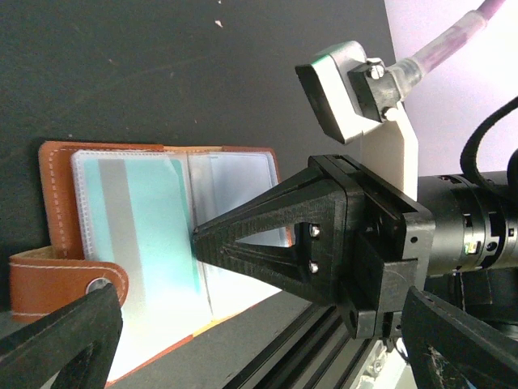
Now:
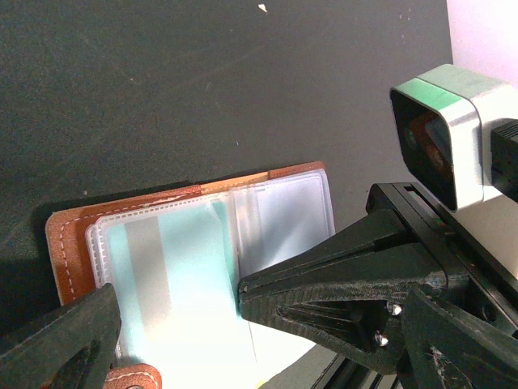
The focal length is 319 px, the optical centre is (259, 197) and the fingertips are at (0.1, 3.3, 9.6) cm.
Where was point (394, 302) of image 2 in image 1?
[311, 223]
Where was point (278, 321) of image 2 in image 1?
[226, 259]
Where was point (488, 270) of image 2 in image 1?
[383, 191]
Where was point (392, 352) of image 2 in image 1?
[324, 279]
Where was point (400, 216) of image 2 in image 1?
[321, 168]
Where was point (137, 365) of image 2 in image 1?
[107, 263]
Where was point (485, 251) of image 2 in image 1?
[379, 178]
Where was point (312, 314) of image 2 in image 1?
[257, 257]
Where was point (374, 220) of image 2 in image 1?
[303, 174]
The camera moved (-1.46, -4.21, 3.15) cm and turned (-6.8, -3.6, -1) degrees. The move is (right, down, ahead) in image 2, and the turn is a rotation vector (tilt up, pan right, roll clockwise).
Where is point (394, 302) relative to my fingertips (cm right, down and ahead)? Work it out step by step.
Match in image 1: (311, 223)
Lens distortion: small
With the camera's turn undone = (311, 223) rotated by (6.8, 3.6, 1) degrees = (332, 186)
Disparity in y = 186 - 302 = -116 px
Pixels from centre = 186 - 197 = -11 px
Depth = (focal length · move down - pixels from centre · move ahead) / disparity = (319 · (-4.21) - (-11) · 3.15) / (-116) = (-1342.99 - (-34.65)) / (-116) = -1308.34 / (-116) = 11.3 cm
Right of the camera = (x - centre x) · depth / focal length = (394 - 259) · 11.3 / 319 = 4.8 cm
Down from the camera = (y - centre y) · depth / focal length = (302 - 197) · 11.3 / 319 = 3.7 cm
From the fingertips = (right, down, depth) - fingertips = (4.8, 3.7, 11.3) - (0.1, 3.3, 9.6) = (4.7, 0.4, 1.7) cm
Would the fingertips close on that exact spot? maybe
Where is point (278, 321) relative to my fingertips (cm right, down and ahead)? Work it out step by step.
Match in image 1: (226, 259)
Lens distortion: small
With the camera's turn undone = (226, 259) rotated by (6.8, 3.6, 1) degrees = (246, 220)
Disparity in y = 220 - 321 = -101 px
Pixels from centre = 220 - 197 = 23 px
Depth = (focal length · move down - pixels from centre · move ahead) / disparity = (319 · (-4.21) - 23 · 3.15) / (-101) = (-1342.99 - 72.45) / (-101) = -1415.44 / (-101) = 14.0 cm
Right of the camera = (x - centre x) · depth / focal length = (278 - 259) · 14.0 / 319 = 0.8 cm
Down from the camera = (y - centre y) · depth / focal length = (321 - 197) · 14.0 / 319 = 5.4 cm
From the fingertips = (right, down, depth) - fingertips = (0.8, 5.4, 14.0) - (0.1, 3.3, 9.6) = (0.7, 2.1, 4.4) cm
Would the fingertips close on that exact spot? no
